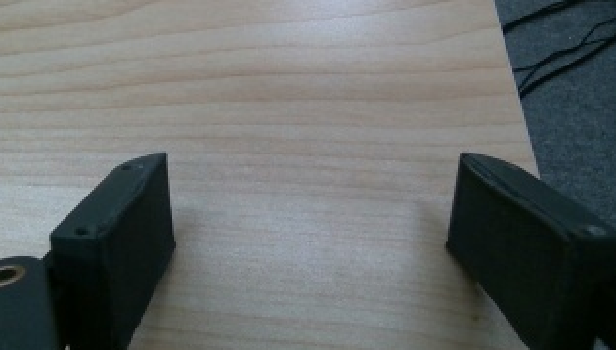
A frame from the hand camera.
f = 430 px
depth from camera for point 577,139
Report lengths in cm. 98.8cm
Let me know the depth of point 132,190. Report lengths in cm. 7.3cm
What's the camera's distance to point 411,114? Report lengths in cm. 12.7cm
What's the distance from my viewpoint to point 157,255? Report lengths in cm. 8.2cm
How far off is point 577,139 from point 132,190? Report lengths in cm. 111.4cm
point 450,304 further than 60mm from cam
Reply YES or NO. YES
